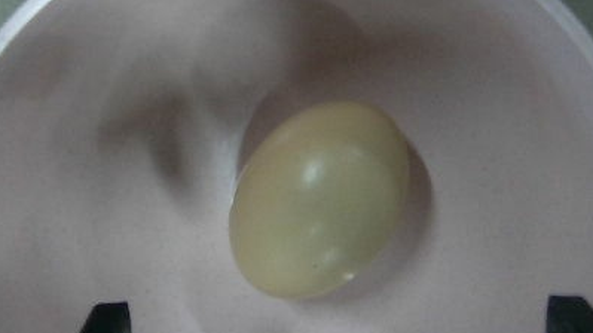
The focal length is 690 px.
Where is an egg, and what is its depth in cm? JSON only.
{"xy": [321, 192], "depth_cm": 17.1}
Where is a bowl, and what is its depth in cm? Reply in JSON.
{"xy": [103, 128], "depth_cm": 18.7}
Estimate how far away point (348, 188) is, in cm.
17.2
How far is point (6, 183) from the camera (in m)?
0.159
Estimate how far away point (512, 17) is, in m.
0.158
